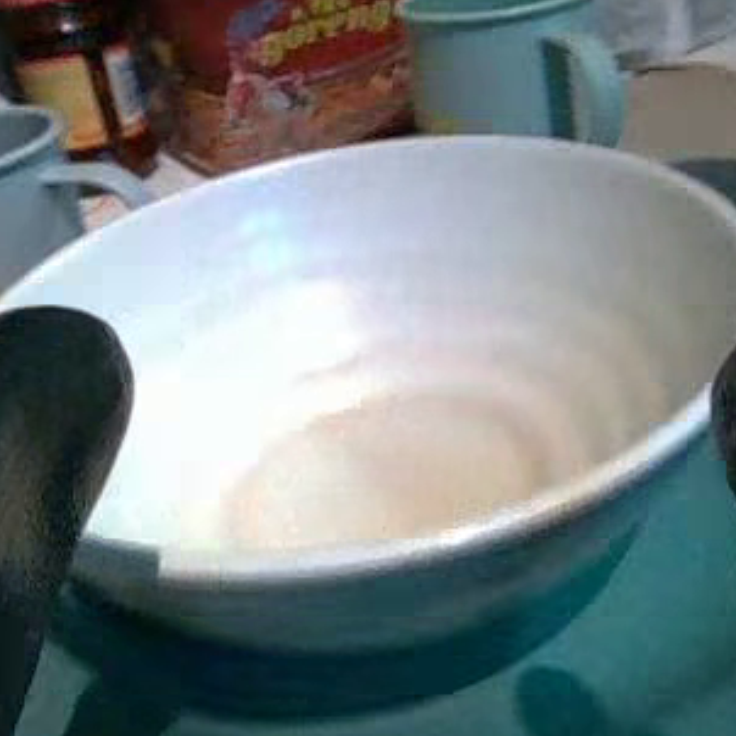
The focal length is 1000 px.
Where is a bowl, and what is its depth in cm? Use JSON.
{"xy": [425, 361], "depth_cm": 24.8}
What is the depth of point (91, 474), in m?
0.094
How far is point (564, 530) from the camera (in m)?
0.136
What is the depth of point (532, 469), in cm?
21.5
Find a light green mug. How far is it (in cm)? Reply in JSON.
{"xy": [513, 59], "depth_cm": 36.0}
